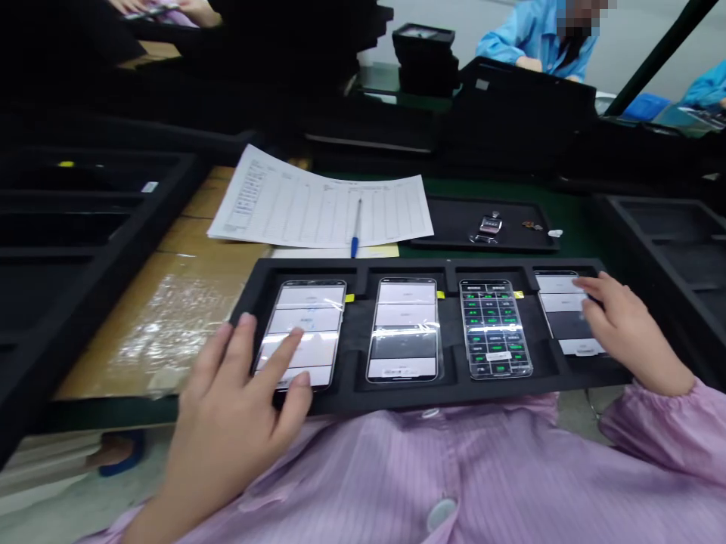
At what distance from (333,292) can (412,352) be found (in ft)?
0.454

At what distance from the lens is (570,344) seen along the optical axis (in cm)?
23.6

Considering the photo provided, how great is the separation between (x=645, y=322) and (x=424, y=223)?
0.323m

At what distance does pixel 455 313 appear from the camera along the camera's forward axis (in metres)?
0.289

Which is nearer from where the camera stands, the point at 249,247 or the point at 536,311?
the point at 536,311

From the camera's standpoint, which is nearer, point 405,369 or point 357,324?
point 405,369

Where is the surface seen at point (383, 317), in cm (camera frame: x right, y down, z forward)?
(2.5, 7.4, 30.3)

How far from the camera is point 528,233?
34.6 centimetres

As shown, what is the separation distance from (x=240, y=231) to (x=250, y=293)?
12.2 centimetres

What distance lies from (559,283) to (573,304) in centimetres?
4.4

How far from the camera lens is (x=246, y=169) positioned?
0.436 metres

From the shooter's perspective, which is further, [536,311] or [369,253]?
[369,253]

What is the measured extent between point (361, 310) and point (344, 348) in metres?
0.059

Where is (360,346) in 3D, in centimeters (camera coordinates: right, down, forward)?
(-0.1, 11.3, 29.2)

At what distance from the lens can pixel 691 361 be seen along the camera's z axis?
0.611ft

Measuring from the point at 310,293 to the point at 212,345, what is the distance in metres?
0.114

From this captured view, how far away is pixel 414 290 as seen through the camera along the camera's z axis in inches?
12.44

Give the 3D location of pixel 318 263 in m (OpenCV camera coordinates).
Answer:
(-0.052, -0.015, 0.346)

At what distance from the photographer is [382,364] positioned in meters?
0.271

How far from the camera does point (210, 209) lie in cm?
45.0

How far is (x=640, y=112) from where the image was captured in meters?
0.588
